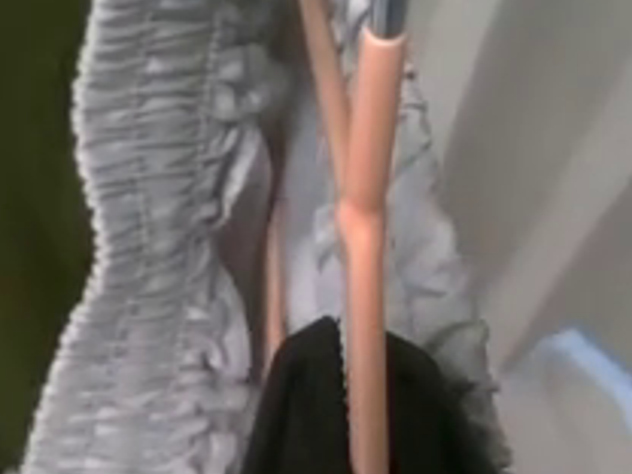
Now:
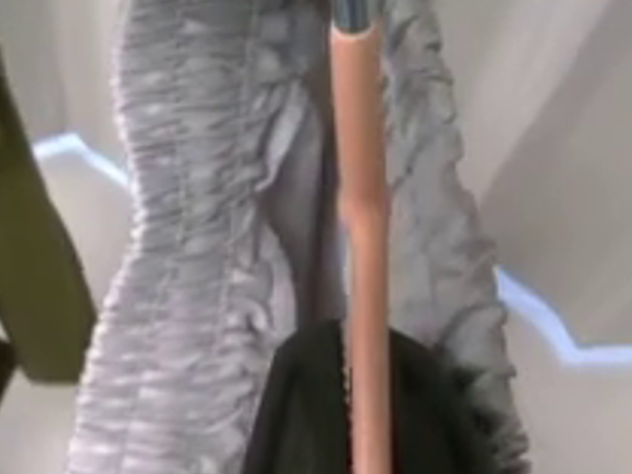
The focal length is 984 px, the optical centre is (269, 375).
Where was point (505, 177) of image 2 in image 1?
[596, 240]
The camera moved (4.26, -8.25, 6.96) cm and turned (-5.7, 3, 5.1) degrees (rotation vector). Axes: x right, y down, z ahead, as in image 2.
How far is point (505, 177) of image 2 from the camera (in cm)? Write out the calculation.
In image 1: (596, 240)
Lens distortion: small
Corrected for the turn = (596, 240) rotated by (5.7, -3, -5.1) degrees = (528, 115)
Parallax in y = 115 − 177 = -62 px
Pixels from centre = 115 − 375 = -260 px
Depth = (focal length × move down − pixels from centre × move ahead) ÷ parallax = (984 × (-8.25) − (-260) × 6.96) ÷ (-62) = (-8118 − (-1809.6)) ÷ (-62) = -6308.4 ÷ (-62) = 101.7 cm
